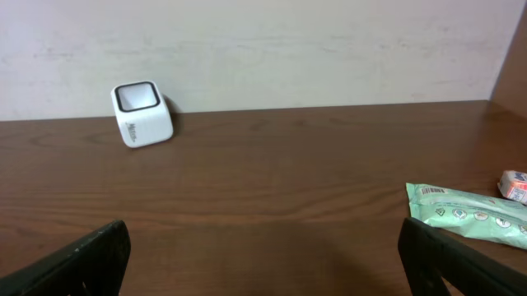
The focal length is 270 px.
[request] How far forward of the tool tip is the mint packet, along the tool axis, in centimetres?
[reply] It's 15.9 cm.
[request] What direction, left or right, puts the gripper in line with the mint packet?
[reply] I'd say right.
